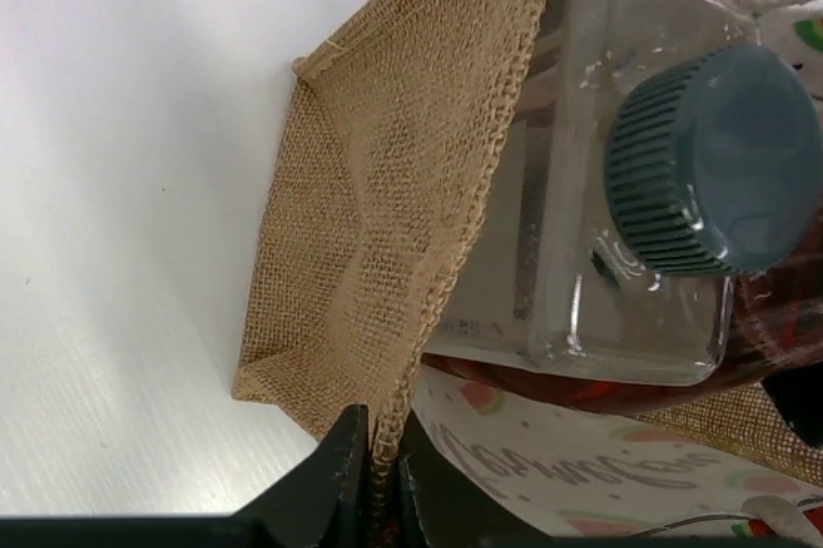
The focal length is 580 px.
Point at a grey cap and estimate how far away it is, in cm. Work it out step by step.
Location: (715, 143)
Endpoints: (677, 67), (754, 271)
Size in the image = sqrt((754 - 677)**2 + (271 - 67)**2) = 218 px
Real size ~ 3.2 cm
Depth = focal length * real size / size in the image = 580 * 3.2 / 218 = 8.5 cm
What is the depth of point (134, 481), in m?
0.222
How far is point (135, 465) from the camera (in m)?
0.222
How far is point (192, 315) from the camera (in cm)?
22.5
